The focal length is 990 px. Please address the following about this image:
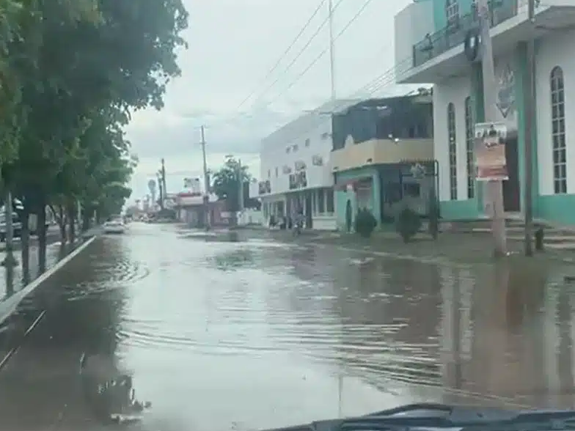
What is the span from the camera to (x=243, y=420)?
821 centimetres

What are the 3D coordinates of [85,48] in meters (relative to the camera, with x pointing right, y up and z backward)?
(-2.91, 2.42, -14.04)

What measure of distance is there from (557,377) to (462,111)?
108 feet

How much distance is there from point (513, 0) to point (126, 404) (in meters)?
26.7

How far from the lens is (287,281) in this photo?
22530mm

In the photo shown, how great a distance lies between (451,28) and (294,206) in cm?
3809

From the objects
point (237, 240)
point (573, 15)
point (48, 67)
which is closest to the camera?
point (48, 67)

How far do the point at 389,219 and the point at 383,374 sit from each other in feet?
136

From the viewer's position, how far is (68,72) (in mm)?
14172

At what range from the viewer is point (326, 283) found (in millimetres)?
22084

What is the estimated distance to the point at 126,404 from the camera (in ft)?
29.1

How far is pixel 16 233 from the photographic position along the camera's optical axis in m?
57.8

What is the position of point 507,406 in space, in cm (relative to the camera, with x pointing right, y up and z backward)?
(187, -163, -859)

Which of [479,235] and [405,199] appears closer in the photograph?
[479,235]

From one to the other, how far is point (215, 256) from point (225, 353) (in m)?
22.9

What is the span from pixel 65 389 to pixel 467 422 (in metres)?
6.88

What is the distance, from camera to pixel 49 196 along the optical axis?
31.2 meters

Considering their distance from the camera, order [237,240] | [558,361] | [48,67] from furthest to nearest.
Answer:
[237,240], [48,67], [558,361]

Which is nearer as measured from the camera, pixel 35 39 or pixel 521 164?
pixel 35 39

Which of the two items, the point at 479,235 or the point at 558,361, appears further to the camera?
the point at 479,235

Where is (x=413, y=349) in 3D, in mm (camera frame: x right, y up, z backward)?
(1518, -1620, -12107)

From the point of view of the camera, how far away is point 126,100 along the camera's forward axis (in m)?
15.8

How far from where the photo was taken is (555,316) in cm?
1518
